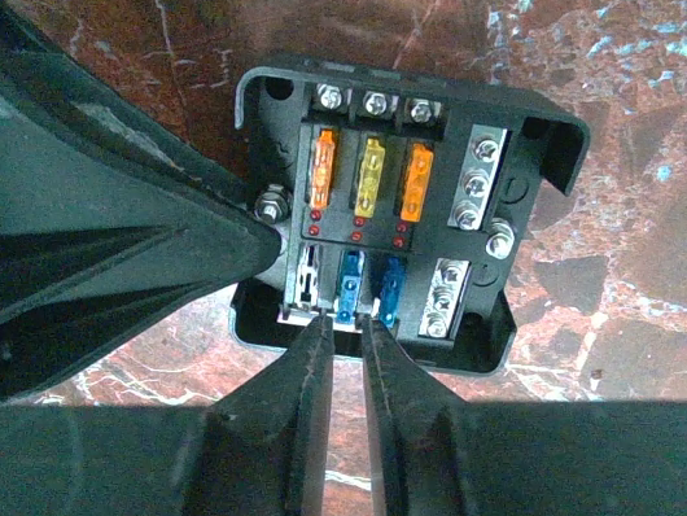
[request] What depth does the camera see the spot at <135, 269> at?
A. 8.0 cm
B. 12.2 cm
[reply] B. 12.2 cm
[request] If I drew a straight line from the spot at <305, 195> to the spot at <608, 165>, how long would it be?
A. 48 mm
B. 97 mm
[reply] B. 97 mm
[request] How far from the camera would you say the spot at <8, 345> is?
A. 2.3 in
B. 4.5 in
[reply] B. 4.5 in
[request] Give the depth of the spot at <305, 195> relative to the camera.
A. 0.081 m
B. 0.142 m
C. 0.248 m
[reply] B. 0.142 m
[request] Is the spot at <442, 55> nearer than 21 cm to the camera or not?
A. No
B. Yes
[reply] B. Yes
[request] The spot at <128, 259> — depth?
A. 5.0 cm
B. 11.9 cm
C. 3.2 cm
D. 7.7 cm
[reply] B. 11.9 cm
